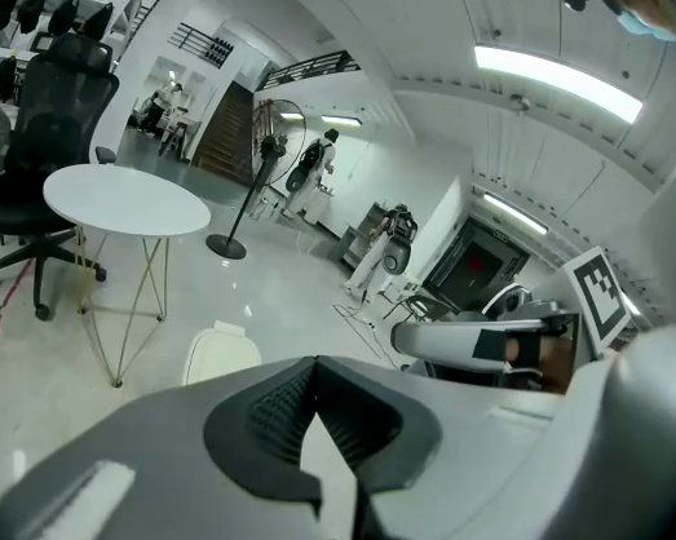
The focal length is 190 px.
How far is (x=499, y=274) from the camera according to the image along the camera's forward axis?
5742 millimetres

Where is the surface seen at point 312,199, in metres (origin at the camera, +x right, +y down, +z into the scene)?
(-0.515, -1.444, 3.800)

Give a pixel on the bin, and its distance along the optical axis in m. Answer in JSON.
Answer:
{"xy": [221, 350], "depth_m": 0.465}

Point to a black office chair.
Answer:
(42, 131)

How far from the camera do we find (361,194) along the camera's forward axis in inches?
143.91

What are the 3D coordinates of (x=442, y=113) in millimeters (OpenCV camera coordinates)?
(1551, -2210, 2165)

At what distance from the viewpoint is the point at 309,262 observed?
8.994 ft

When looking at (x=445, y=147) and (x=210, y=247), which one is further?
(x=445, y=147)

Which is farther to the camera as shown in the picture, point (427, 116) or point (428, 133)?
point (428, 133)

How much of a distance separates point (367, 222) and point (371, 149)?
1680 mm

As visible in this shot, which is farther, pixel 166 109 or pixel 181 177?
pixel 166 109

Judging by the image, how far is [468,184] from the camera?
3.338m

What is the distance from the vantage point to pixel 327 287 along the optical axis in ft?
7.837

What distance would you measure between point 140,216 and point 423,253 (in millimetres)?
4092

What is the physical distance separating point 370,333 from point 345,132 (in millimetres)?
4395

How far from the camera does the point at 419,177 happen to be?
3.067m

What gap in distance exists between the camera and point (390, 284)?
347.0 cm

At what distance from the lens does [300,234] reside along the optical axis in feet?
9.099

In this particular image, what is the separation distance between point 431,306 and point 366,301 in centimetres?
86.1
